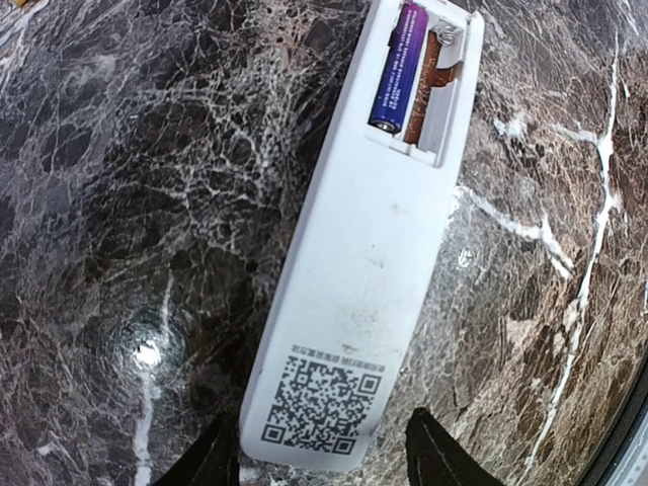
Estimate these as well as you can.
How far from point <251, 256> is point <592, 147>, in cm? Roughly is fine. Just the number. 16
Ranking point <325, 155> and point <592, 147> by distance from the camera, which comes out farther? point <592, 147>
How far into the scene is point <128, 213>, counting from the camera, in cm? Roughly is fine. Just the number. 9
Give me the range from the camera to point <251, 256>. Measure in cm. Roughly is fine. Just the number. 10
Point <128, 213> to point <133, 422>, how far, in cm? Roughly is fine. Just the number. 7
